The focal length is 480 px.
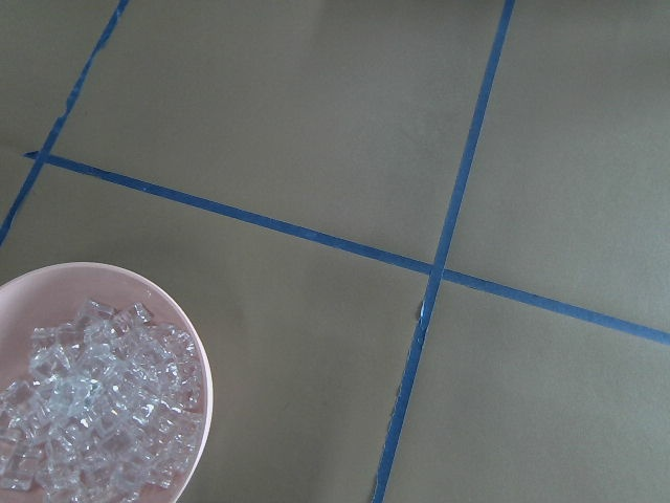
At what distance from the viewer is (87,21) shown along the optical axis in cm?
52.5

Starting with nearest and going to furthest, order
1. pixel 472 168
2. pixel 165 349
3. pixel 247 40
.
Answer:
pixel 165 349
pixel 472 168
pixel 247 40

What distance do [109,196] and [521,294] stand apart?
1.304ft

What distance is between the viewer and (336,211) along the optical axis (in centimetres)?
45.8

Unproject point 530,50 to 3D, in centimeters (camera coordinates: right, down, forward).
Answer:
(20.0, -20.6, 50.0)

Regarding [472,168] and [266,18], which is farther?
[266,18]

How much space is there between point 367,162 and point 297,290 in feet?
0.47

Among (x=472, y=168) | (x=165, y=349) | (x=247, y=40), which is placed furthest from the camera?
(x=247, y=40)

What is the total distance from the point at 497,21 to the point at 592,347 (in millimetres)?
342

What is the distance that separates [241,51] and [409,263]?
0.934 ft

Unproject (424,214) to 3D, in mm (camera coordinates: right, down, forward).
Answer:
(83, -33, 455)

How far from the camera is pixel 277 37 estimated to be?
51.3cm

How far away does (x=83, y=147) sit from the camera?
0.48 m

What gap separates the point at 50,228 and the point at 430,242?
1.181 ft

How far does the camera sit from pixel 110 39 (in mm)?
518

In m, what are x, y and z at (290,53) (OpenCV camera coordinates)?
(-0.048, -0.205, 0.507)

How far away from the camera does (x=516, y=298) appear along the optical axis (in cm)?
43.1

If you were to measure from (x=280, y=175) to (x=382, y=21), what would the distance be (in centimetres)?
20.5

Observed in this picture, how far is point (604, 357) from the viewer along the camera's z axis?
1.363ft

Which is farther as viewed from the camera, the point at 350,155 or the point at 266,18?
the point at 266,18

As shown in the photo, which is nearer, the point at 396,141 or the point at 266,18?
the point at 396,141

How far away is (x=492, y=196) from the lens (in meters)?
0.46

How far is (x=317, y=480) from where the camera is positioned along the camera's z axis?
39.5cm
